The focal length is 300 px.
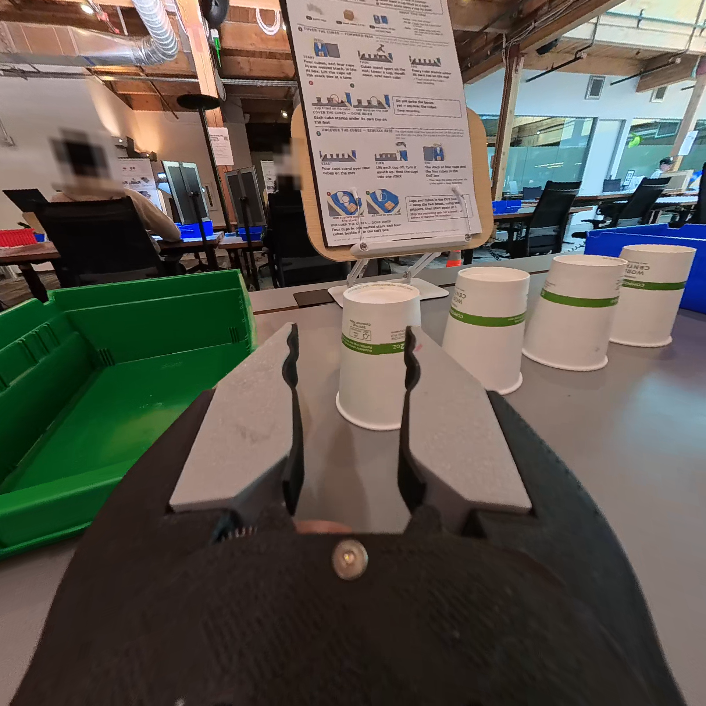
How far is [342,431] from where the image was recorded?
0.842ft

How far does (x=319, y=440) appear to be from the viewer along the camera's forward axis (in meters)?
0.249

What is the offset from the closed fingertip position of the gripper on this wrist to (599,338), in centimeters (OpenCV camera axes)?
(25.9, 0.0, 15.8)

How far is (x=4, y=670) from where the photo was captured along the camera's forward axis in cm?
13.2

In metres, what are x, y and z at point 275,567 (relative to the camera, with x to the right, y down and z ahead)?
(-0.013, 0.035, 0.049)

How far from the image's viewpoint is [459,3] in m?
4.275

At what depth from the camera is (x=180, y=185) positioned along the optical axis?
5.343ft

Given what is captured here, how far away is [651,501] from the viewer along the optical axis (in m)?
0.186

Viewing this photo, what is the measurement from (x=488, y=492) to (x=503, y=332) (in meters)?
0.237

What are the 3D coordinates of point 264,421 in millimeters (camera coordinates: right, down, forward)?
(-24, 19, 81)

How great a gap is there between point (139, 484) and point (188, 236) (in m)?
2.676

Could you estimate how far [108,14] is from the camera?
3.559 m

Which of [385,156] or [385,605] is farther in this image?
[385,156]

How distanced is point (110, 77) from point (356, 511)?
25.654ft

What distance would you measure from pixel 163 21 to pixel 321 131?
452.2 cm

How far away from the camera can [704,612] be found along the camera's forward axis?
137 mm

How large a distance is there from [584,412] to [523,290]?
12.1cm

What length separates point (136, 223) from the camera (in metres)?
1.629

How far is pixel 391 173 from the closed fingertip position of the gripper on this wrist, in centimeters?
42.8

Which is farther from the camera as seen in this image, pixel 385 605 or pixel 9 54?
pixel 9 54

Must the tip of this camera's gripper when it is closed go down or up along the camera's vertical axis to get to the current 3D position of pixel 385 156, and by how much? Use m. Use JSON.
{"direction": "up", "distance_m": 0.298}

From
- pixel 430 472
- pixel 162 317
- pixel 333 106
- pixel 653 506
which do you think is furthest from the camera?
pixel 333 106

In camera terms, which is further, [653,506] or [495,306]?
[495,306]

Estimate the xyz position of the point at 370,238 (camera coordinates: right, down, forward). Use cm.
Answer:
(2.8, -18.2, 47.0)

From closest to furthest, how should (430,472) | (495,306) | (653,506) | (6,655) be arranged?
(430,472) → (6,655) → (653,506) → (495,306)

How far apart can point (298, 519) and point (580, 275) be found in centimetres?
33.5

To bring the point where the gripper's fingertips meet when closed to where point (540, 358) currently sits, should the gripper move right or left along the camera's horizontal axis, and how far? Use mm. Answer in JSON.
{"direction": "right", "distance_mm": 216}
